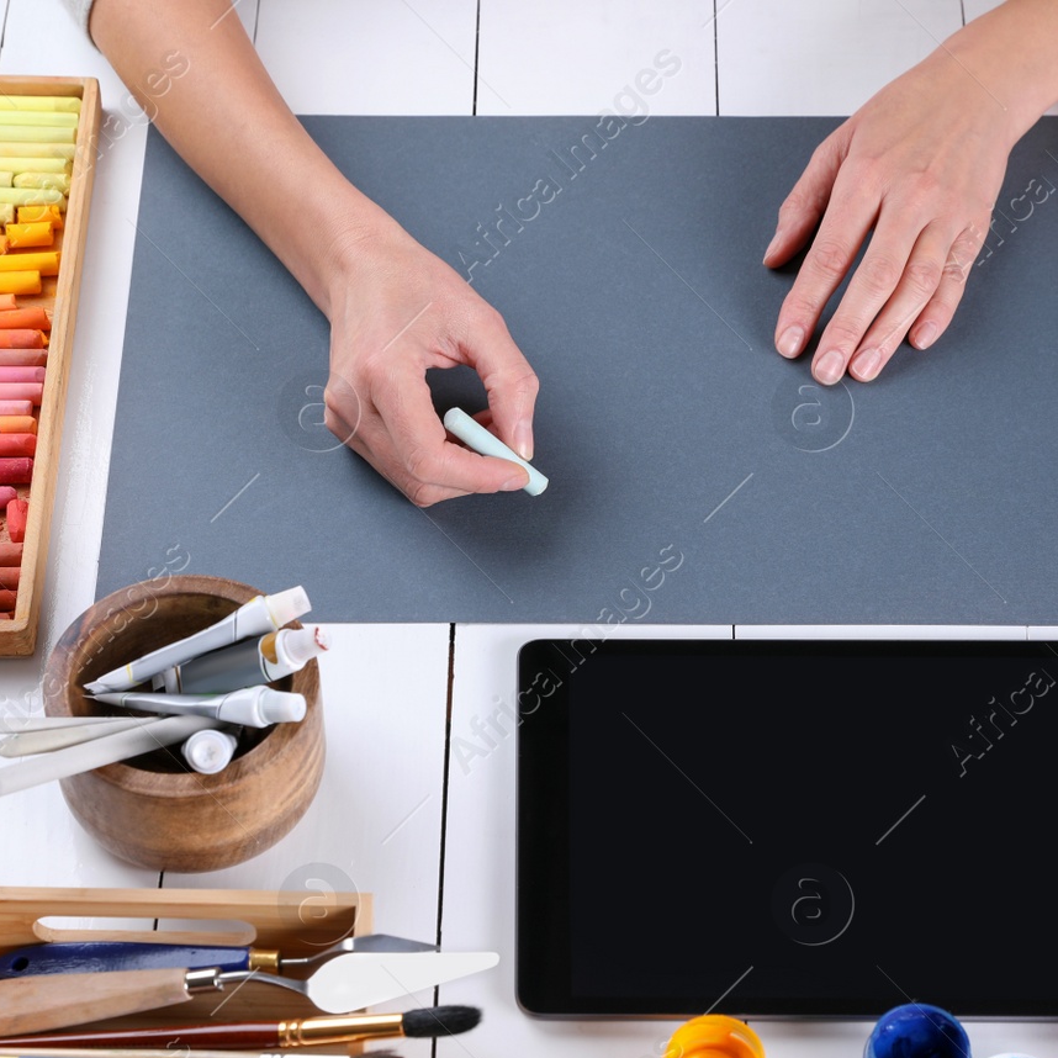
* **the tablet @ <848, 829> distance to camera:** 35.7 in
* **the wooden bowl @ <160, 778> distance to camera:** 32.5 in
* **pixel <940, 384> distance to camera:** 40.8 in
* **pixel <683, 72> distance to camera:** 44.6 in
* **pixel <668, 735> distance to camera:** 36.5 in
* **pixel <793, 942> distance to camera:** 34.7 in
